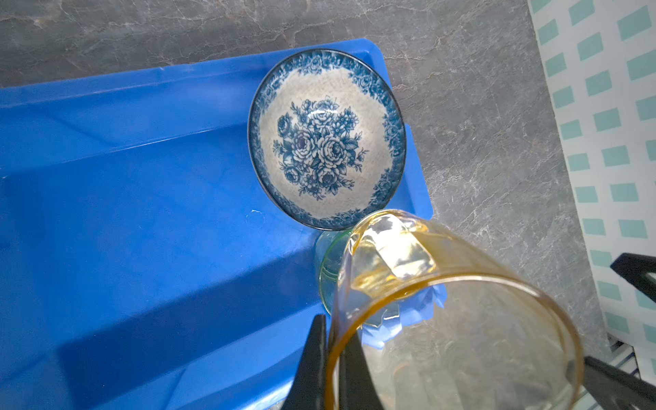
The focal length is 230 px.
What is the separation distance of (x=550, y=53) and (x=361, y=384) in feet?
2.102

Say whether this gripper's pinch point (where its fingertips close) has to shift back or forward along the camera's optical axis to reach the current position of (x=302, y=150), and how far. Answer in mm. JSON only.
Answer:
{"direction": "forward", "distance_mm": 105}

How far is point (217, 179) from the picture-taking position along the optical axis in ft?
0.827

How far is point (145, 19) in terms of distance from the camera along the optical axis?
0.810ft

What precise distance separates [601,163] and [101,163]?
735mm

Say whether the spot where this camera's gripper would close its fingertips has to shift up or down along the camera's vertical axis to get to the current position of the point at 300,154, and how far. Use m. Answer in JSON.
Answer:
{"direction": "up", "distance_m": 0.085}

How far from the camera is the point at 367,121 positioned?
19.7 centimetres

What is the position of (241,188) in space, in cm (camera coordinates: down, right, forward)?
(-1.0, -10.2, 25.8)

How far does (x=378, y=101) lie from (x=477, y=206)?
26.9cm

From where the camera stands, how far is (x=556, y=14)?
421mm

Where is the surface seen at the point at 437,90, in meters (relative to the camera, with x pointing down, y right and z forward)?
(-0.151, 0.159, 0.346)

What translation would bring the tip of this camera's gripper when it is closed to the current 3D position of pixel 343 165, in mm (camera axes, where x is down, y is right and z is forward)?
(-79, 11, 115)

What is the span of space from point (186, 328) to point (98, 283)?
90 mm

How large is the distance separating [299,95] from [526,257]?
0.430 m

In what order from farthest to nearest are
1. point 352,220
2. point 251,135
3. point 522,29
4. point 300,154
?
1. point 522,29
2. point 300,154
3. point 352,220
4. point 251,135

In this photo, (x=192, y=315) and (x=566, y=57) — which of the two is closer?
(x=192, y=315)

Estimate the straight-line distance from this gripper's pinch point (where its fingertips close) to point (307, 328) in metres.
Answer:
0.198

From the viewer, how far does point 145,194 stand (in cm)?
23.3

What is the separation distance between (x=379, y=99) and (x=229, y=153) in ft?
0.567

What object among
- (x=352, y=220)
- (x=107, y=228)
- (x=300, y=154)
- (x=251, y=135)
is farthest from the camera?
(x=107, y=228)

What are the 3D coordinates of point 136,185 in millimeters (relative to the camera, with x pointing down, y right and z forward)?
(-12, -198, 232)

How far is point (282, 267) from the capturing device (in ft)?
0.870

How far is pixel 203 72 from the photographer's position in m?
0.169

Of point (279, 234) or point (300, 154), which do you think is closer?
point (300, 154)

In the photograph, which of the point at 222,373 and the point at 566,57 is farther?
the point at 566,57

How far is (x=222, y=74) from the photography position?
17.4 centimetres

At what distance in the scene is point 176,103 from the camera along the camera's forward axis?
188 millimetres
